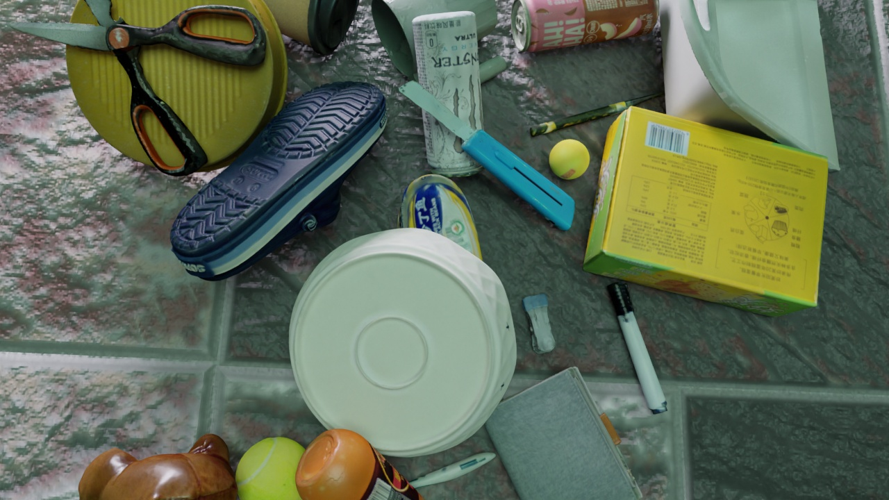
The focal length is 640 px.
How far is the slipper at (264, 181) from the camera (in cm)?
57.8
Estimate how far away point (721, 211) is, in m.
0.594
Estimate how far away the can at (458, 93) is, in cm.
60.3
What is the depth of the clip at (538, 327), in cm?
61.4
